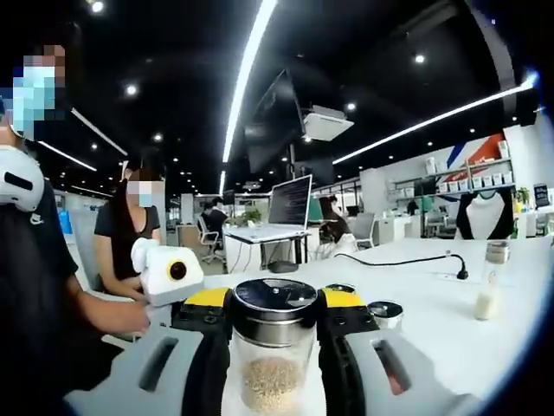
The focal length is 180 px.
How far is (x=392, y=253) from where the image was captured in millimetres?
821

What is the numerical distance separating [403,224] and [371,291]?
429.0 cm

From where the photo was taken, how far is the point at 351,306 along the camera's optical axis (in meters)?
0.083

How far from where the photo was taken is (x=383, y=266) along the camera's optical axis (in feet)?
2.015

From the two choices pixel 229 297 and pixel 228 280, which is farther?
pixel 228 280

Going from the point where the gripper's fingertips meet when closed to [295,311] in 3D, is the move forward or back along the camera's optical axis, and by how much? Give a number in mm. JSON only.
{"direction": "back", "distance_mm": 41}

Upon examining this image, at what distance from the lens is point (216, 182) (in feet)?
17.401

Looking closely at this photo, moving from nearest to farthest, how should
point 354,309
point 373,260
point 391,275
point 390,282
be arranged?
point 354,309
point 390,282
point 391,275
point 373,260

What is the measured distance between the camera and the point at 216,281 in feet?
1.516

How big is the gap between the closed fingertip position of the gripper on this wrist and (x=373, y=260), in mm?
754

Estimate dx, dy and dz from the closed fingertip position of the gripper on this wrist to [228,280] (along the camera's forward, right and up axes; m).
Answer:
(0.352, -0.141, -0.150)

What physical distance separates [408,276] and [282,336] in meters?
0.613

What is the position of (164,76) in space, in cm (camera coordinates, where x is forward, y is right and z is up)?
(180.3, -161.8, 193.1)

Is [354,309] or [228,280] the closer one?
[354,309]

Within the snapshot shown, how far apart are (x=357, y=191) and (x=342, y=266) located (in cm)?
497.0

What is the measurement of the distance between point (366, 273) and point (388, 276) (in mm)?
81

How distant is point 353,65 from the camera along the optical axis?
1747 millimetres

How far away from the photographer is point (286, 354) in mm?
89

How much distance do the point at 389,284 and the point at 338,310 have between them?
496mm

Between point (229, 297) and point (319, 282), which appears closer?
point (229, 297)

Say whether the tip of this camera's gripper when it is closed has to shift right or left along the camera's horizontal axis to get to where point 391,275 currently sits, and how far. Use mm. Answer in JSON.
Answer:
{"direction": "right", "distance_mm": 390}

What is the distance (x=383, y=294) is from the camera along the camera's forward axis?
0.373m

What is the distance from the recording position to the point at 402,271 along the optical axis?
0.522m

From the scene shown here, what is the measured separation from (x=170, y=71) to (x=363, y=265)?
3.055m

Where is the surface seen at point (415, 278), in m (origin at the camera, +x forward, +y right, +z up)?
(0.436, 0.460, -0.232)

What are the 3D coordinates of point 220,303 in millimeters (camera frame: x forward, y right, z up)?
(82, -28, -49)

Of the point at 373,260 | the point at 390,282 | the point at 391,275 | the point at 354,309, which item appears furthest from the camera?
the point at 373,260
